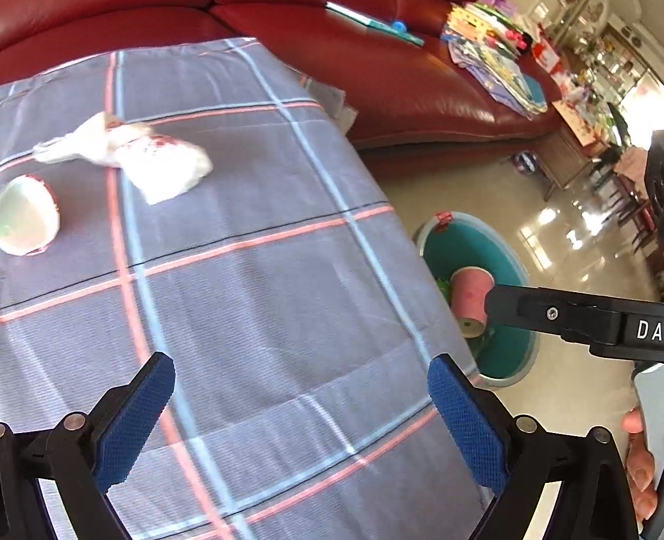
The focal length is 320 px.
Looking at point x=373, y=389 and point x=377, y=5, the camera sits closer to point x=373, y=389.
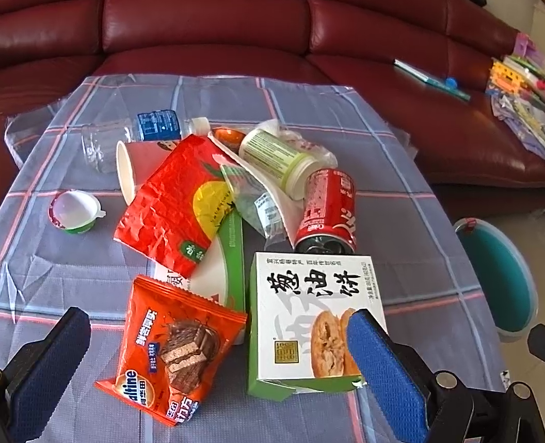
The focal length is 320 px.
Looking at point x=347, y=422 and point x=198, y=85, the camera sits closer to point x=347, y=422.
